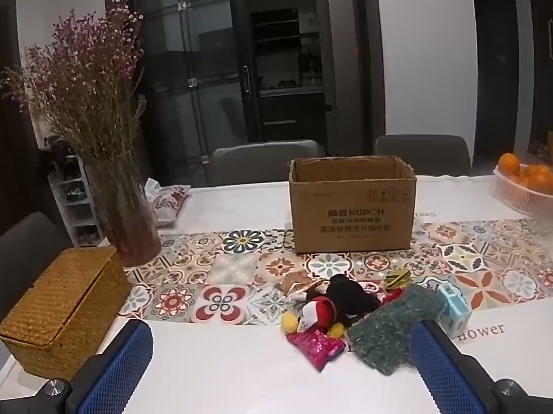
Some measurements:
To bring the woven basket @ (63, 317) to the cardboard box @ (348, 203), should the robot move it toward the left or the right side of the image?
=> Right
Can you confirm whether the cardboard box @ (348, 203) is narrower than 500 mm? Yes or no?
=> Yes
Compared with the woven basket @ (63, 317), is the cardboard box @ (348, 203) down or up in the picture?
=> Up
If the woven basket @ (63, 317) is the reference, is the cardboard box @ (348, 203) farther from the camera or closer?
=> Farther
